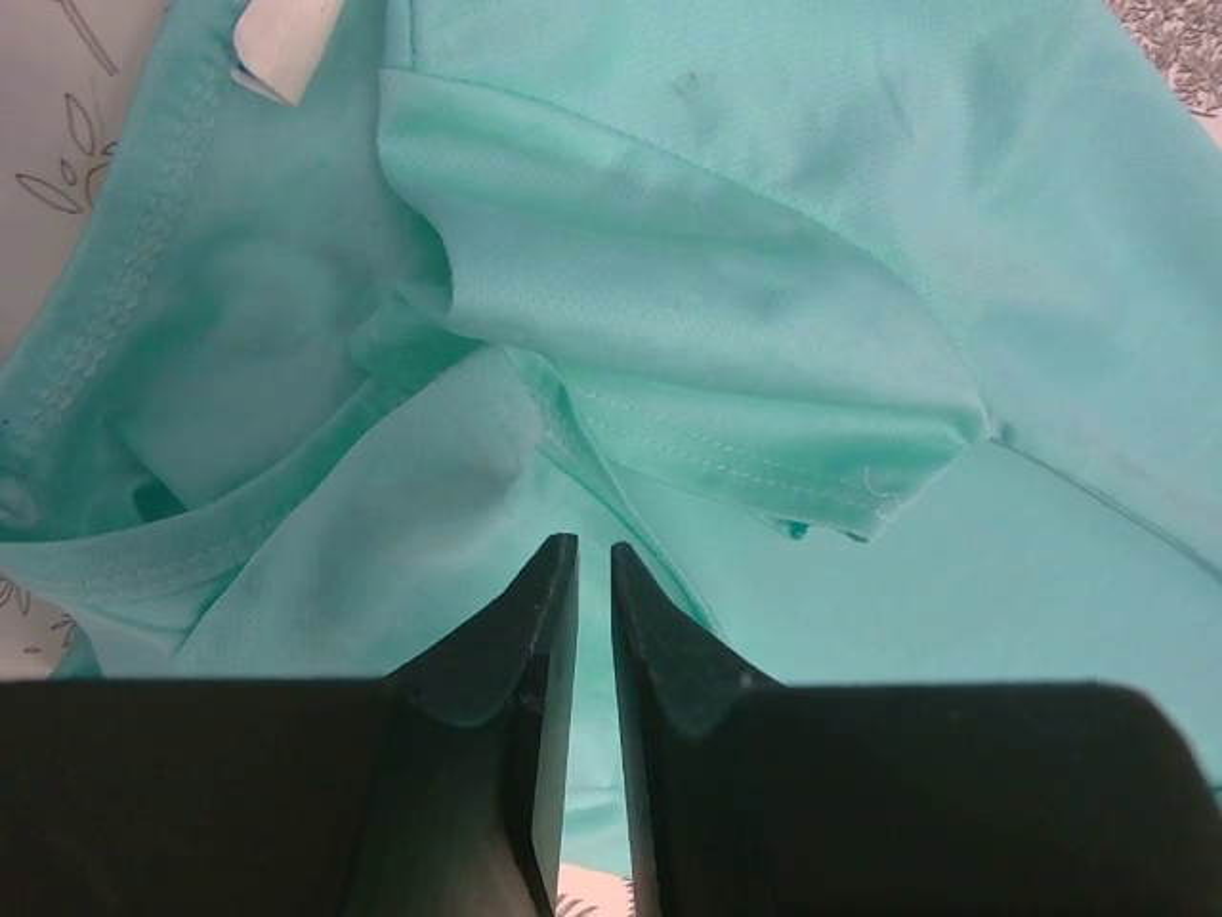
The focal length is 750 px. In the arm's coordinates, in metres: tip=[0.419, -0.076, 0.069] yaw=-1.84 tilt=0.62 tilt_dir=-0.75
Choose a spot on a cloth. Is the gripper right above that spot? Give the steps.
Cloth: pixel (812, 300)
Spot straight below the gripper: (539, 485)
Offset right in the picture ≈ 0.051 m
Offset up in the picture ≈ 0.047 m
Picture right, in the arm's axes = (cos(yaw), sin(yaw)) = (cos(-1.84), sin(-1.84)) = (-0.266, -0.964)
Picture up, in the arm's axes = (-sin(yaw), cos(yaw)) = (0.964, -0.266)
Move = offset right * picture right + offset up * picture up = 0.051 * (-0.266, -0.964) + 0.047 * (0.964, -0.266) = (0.032, -0.062) m
Goal = tip + move = (0.419, -0.076) + (0.032, -0.062) = (0.451, -0.138) m
Length of the move = sqrt(0.032^2 + (-0.062)^2) = 0.070 m
Lined up (within 0.02 m)? 0.070 >= 0.02, so no
